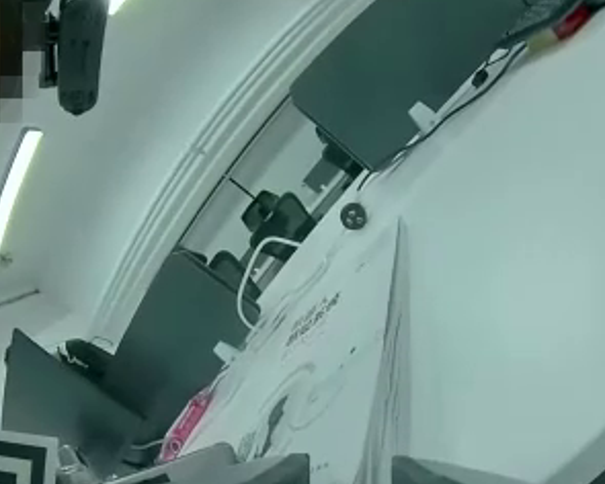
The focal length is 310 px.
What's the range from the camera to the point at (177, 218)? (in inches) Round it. About 143 in
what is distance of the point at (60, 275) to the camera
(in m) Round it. About 3.47 m
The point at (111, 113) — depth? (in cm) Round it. About 303 cm
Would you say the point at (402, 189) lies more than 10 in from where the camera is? Yes
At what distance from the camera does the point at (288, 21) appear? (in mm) About 2897 mm
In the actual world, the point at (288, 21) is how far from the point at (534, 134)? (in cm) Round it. About 344 cm
